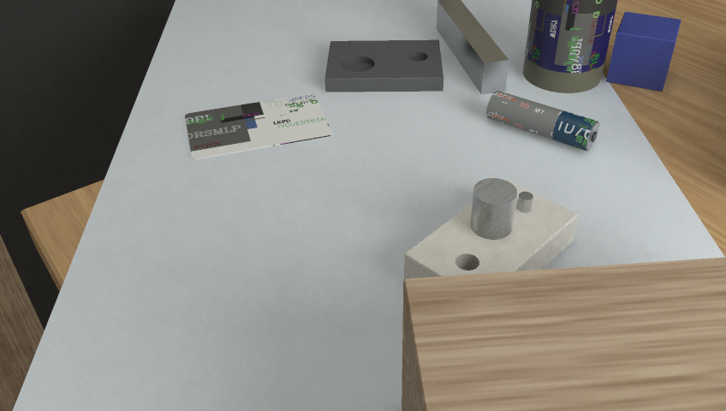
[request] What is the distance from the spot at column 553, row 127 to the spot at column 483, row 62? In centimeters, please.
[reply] Approx. 7.2 cm.
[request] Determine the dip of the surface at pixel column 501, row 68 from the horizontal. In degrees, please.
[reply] Approx. 90°.
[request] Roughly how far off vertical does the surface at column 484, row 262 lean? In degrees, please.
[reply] Approx. 90°.
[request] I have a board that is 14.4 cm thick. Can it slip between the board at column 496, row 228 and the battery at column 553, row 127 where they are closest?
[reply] No.
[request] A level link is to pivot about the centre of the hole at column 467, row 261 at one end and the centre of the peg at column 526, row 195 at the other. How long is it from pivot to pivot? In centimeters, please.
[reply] Approx. 4.9 cm.
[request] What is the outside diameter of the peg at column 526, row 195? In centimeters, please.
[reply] Approx. 0.7 cm.
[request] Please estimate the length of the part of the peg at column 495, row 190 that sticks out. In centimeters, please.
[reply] Approx. 2.1 cm.
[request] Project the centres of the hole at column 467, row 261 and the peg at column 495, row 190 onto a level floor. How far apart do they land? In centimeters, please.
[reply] Approx. 2.9 cm.
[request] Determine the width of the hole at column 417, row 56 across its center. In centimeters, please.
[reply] Approx. 1.4 cm.
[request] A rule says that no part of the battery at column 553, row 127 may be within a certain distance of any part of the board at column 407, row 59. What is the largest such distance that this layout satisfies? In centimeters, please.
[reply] Approx. 4.3 cm.
